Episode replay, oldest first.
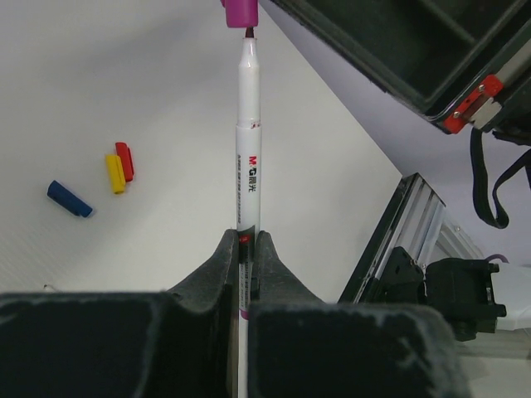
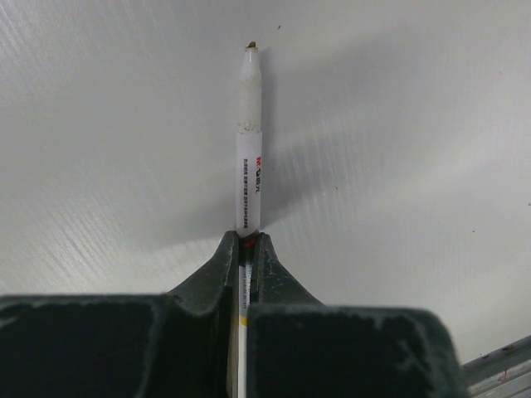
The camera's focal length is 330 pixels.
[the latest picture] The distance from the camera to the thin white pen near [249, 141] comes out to 12.6 centimeters.
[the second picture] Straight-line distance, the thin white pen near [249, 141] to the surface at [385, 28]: 7.3 centimeters.
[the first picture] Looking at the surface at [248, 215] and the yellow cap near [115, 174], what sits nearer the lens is the surface at [248, 215].
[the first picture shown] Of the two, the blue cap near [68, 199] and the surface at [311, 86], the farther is the surface at [311, 86].
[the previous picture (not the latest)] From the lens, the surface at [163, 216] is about 34.4 centimeters away.
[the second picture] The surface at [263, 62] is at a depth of 12.6 centimeters.
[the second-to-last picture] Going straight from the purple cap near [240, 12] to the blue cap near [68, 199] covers 26.2 centimeters.
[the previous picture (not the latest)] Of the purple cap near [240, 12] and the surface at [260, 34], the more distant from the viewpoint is the surface at [260, 34].
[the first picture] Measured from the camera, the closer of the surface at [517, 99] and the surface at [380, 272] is the surface at [517, 99].
